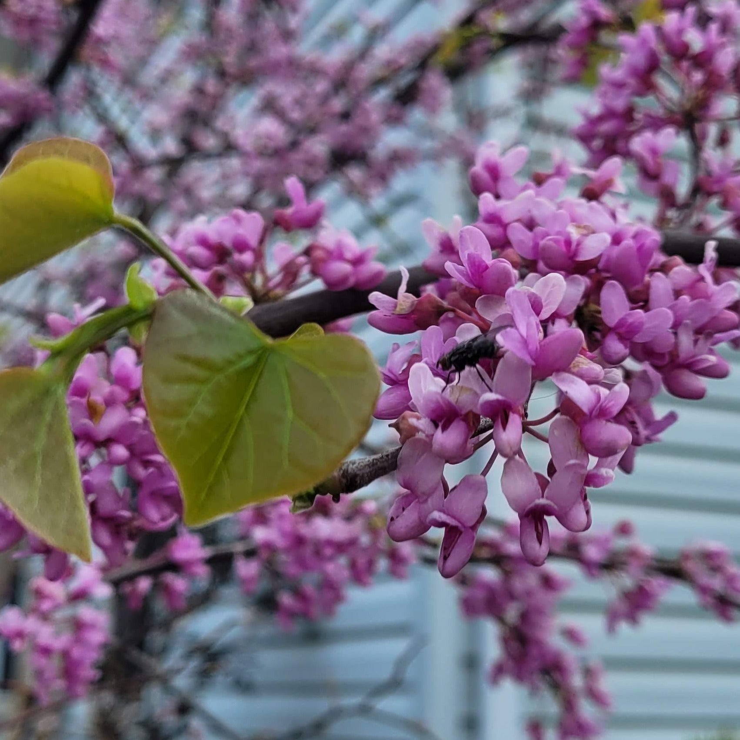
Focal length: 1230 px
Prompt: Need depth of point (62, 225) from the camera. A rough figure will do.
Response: ~14 cm

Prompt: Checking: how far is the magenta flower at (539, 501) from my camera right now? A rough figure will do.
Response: ~14 cm

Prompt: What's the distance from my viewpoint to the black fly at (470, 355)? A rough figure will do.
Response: ~14 cm

